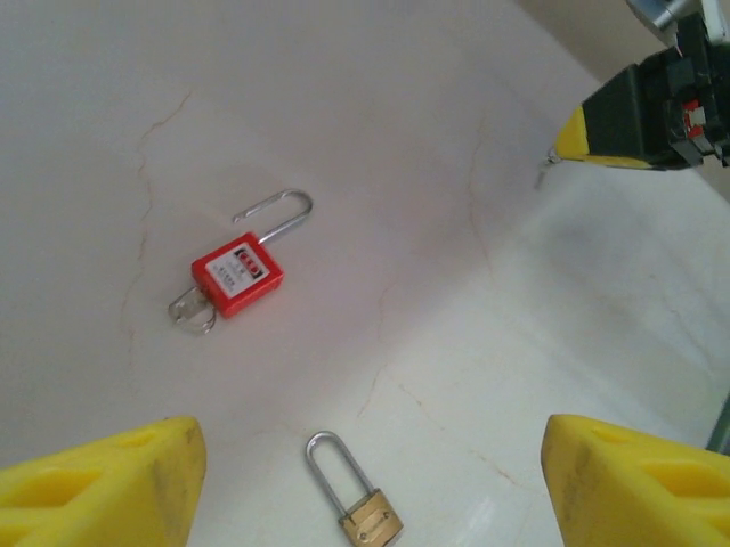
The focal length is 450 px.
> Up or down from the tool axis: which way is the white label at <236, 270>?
down
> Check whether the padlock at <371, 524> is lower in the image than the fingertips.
yes
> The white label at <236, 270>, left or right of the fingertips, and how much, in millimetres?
left: 84
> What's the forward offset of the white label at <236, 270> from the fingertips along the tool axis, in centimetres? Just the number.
18.6
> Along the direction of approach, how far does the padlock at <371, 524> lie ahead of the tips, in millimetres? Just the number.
100
